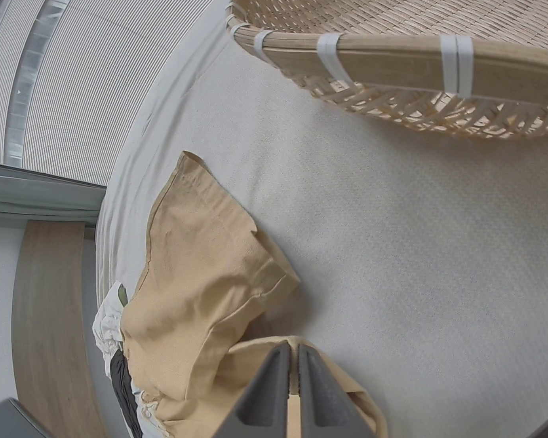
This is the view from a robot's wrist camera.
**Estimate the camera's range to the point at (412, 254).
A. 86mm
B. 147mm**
A.

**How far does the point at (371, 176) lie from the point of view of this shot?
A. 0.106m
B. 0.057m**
A.

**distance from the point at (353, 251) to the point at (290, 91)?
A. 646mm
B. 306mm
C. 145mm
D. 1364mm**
C.

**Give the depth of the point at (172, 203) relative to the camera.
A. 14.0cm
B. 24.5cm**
B.

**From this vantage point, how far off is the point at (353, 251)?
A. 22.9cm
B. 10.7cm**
B.

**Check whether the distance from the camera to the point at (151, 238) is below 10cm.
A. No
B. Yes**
A.

